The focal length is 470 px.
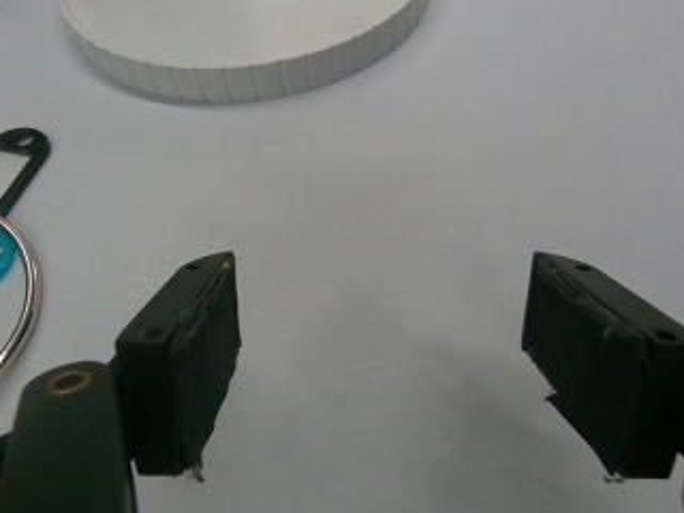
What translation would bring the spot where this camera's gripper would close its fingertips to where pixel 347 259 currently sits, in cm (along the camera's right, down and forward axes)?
(-0.7, -0.5, 3.1)

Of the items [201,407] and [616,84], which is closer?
[201,407]

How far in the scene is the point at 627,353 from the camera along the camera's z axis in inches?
2.54

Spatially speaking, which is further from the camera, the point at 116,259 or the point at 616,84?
the point at 616,84

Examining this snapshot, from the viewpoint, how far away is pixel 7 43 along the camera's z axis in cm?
20.7

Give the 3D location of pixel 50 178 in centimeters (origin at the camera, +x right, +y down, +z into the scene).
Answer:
(-10.4, -2.8, 16.4)

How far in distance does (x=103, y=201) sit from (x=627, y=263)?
170 millimetres

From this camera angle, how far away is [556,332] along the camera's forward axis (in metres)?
0.081

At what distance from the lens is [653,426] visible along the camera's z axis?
0.064 m

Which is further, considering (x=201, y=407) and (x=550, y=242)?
(x=550, y=242)

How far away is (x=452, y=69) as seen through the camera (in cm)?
18.8

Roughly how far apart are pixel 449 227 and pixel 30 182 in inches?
5.77

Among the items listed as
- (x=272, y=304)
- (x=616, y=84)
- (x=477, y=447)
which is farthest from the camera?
(x=616, y=84)

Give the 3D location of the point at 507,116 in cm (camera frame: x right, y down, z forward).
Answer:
(6.2, -5.2, 17.3)

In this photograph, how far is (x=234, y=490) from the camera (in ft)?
0.366

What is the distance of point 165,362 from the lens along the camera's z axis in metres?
0.062

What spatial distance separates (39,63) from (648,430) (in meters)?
0.245

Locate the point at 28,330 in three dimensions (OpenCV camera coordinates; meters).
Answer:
(-0.090, 0.021, 0.133)

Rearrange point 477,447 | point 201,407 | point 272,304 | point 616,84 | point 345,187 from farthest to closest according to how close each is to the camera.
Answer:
point 616,84
point 345,187
point 272,304
point 477,447
point 201,407

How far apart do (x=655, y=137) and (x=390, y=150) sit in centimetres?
9.5

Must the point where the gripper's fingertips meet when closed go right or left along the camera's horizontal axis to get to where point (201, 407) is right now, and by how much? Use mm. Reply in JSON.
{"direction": "left", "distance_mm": 30}

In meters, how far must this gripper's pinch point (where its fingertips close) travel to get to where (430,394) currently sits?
0.035

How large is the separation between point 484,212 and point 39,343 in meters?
0.140

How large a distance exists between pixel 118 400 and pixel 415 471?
3.07 inches

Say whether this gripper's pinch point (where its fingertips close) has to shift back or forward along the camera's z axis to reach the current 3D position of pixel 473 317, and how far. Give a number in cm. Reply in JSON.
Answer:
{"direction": "forward", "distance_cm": 2.0}

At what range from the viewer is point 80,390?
0.197 ft

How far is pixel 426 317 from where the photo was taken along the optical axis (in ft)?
0.437
